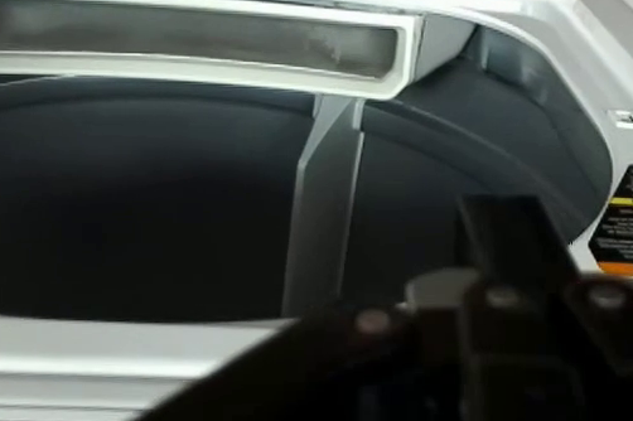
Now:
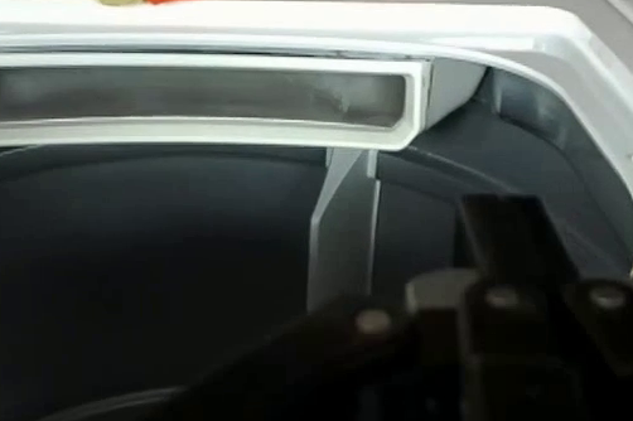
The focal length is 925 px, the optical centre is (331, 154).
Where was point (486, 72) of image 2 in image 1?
[474, 30]
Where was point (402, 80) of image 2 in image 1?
[395, 33]
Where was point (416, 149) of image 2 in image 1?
[402, 102]
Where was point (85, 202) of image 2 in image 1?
[80, 135]
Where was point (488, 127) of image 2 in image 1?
[473, 83]
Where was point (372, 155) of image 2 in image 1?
[359, 105]
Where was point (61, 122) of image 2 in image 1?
[64, 55]
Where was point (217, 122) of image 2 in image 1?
[214, 65]
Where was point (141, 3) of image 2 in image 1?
out of view
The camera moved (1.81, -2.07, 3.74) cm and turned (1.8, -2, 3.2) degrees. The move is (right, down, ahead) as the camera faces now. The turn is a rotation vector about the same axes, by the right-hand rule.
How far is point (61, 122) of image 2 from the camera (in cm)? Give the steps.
Match in image 1: (64, 55)
Lens distortion: small
Without the rotation = (64, 55) rotated by (-1.8, 2, -3.2) degrees = (95, 99)
Parallax in x = 95 - 61 = 34 px
Pixels from centre = 95 - 331 = -236 px
Depth = (focal length * move right - pixels from centre * move ahead) / parallax = (925 * 1.81 - (-236) * 3.74) / 34 = (1674.25 - (-882.64)) / 34 = 2556.89 / 34 = 75.2 cm
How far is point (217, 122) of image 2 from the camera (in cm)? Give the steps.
Match in image 1: (214, 65)
Lens distortion: small
Without the rotation = (214, 65) rotated by (-1.8, 2, -3.2) degrees = (243, 100)
Parallax in x = 243 - 217 = 26 px
Pixels from centre = 243 - 331 = -88 px
Depth = (focal length * move right - pixels from centre * move ahead) / parallax = (925 * 1.81 - (-88) * 3.74) / 26 = (1674.25 - (-329.12)) / 26 = 2003.37 / 26 = 77.1 cm
